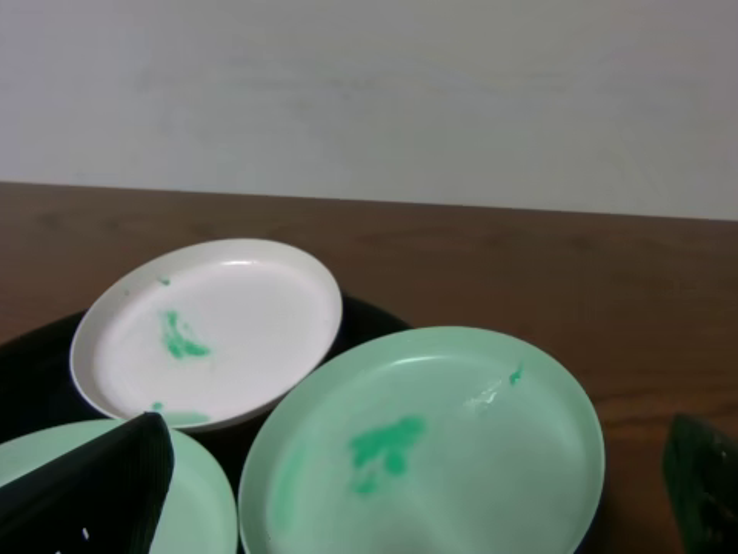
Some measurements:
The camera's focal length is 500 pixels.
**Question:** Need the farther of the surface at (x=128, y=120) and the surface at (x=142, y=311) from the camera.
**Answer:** the surface at (x=128, y=120)

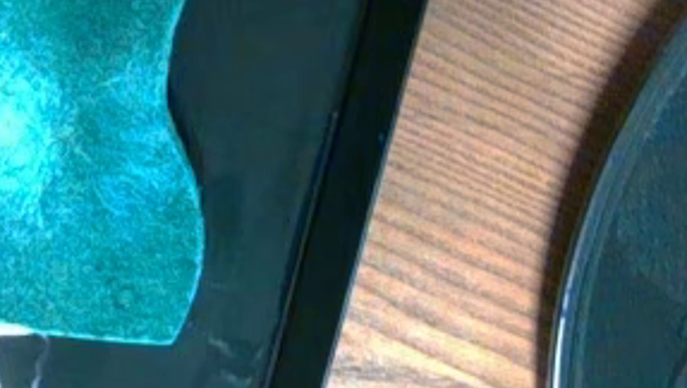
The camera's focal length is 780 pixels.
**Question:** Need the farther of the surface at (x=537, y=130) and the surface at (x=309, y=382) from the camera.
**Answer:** the surface at (x=537, y=130)

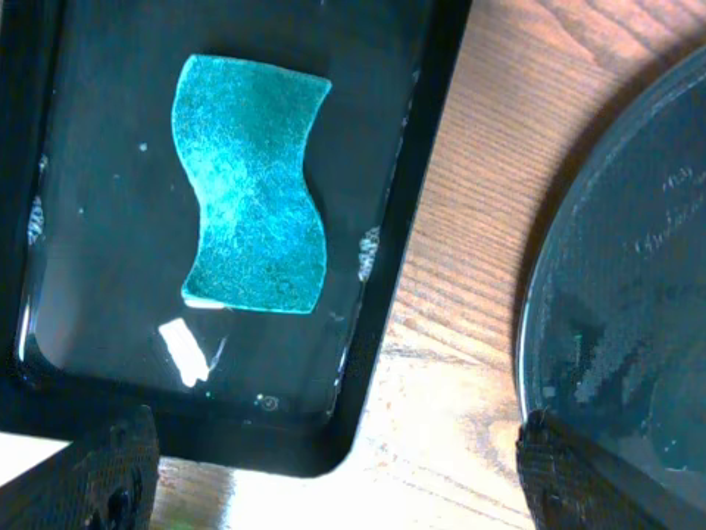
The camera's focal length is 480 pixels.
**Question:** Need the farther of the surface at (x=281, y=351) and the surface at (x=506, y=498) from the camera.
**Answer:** the surface at (x=506, y=498)

